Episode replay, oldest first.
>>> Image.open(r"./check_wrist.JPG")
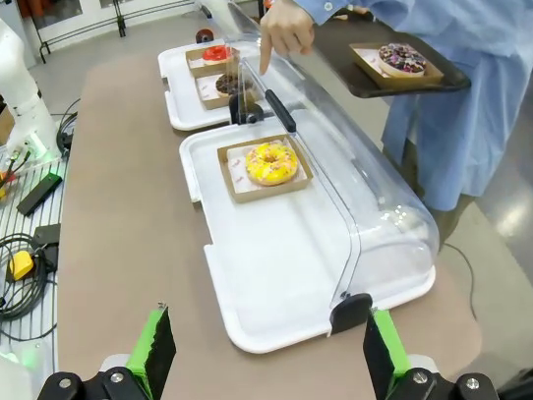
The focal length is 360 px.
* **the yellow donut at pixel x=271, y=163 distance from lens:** 0.634 m.
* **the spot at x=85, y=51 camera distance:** 3.334 m.
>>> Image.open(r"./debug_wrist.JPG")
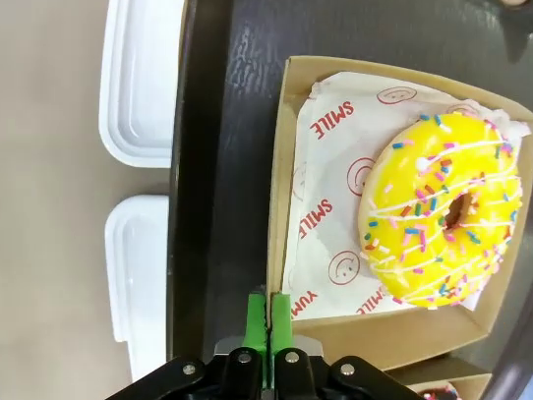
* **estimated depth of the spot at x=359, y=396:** 0.088 m.
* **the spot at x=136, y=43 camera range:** 0.324 m.
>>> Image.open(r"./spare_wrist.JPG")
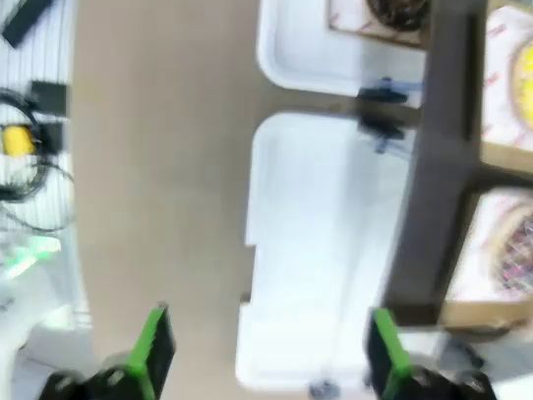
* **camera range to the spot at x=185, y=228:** 0.498 m.
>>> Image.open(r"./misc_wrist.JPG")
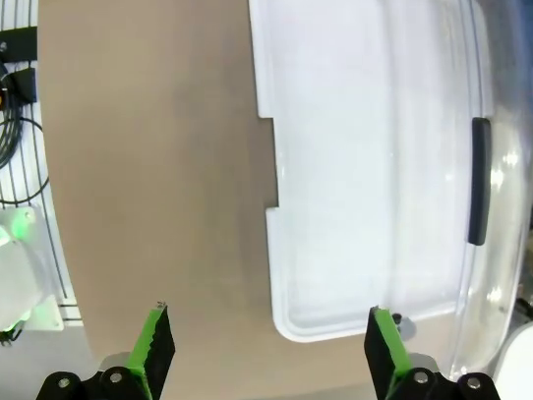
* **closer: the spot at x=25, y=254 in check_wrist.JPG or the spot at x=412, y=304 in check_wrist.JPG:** The spot at x=412, y=304 in check_wrist.JPG.
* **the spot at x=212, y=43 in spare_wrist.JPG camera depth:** 0.417 m.
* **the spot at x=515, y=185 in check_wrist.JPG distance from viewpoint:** 1.856 m.
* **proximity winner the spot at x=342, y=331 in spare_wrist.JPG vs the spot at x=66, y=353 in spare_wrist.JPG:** The spot at x=342, y=331 in spare_wrist.JPG.
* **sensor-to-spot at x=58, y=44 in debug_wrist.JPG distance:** 0.319 m.
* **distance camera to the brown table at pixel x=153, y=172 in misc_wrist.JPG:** 0.400 m.
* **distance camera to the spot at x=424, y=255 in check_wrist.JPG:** 0.418 m.
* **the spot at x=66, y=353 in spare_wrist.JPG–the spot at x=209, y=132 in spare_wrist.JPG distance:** 1.922 m.
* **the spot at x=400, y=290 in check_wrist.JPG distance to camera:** 0.459 m.
